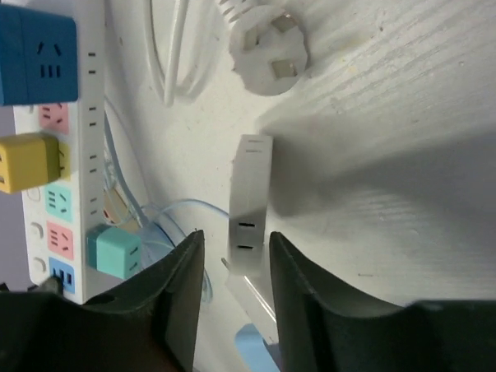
Input: Suppose the robot wants the teal plug at pixel (x=114, y=248) to leave its view as fast as possible. Should it rotate the camera right or left?
Output: Right.
Input: If a cloth were dragged sideways across the view toward the left, which would be the final one it met, the teal plug at pixel (x=114, y=248) or the small white plug at pixel (x=268, y=51)?
Output: The teal plug.
